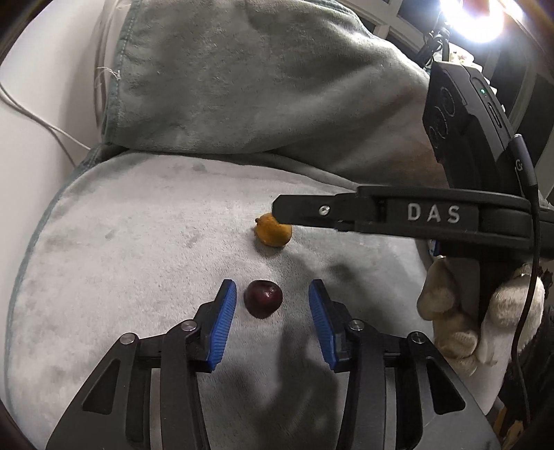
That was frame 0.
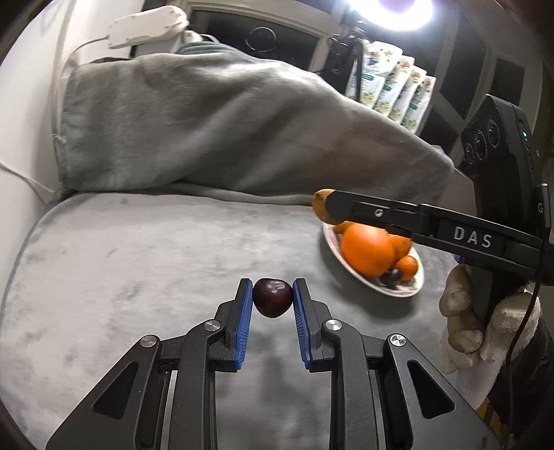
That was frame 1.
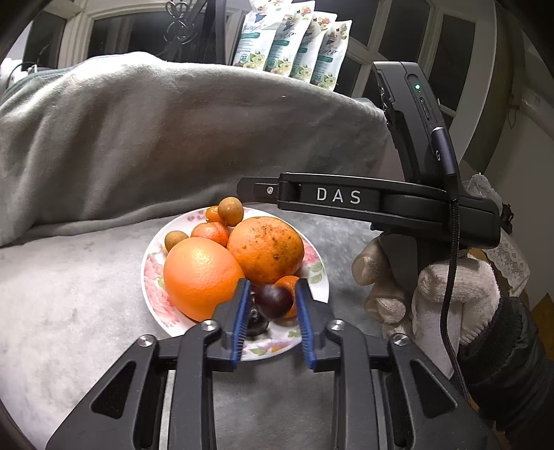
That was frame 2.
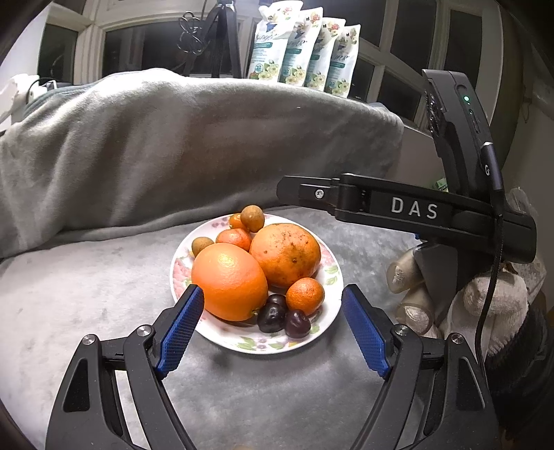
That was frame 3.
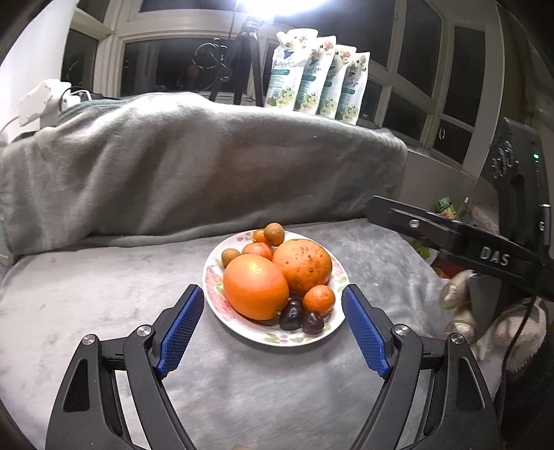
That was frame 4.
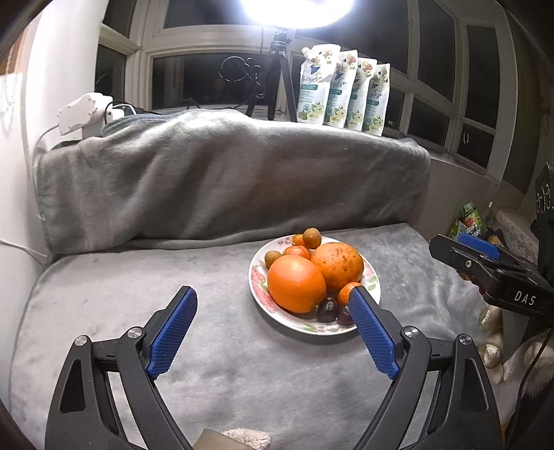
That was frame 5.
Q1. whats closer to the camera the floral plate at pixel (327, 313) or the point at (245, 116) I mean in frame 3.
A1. The floral plate at pixel (327, 313) is in front.

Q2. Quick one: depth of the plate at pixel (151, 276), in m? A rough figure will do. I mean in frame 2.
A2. 0.16 meters, roughly.

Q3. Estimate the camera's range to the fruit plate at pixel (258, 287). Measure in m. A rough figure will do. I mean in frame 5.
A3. It's 0.25 meters away.

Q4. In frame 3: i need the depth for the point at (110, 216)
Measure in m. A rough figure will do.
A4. Maybe 0.24 meters.

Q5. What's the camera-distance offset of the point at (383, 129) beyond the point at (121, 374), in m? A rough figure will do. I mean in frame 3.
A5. Close to 0.21 meters.

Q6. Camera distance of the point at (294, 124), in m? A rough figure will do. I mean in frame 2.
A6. 0.28 meters.

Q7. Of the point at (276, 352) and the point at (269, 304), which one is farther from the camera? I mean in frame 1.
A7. The point at (276, 352), it's more distant.

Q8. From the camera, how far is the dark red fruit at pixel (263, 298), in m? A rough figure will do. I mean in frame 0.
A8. It's roughly 0.12 meters from the lens.

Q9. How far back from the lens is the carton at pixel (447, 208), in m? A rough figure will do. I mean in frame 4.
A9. Roughly 0.57 meters.

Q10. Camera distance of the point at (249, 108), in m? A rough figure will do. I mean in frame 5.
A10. The point at (249, 108) sits about 0.36 meters away.

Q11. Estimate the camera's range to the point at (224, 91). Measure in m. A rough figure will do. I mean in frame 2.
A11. Somewhere near 0.20 meters.

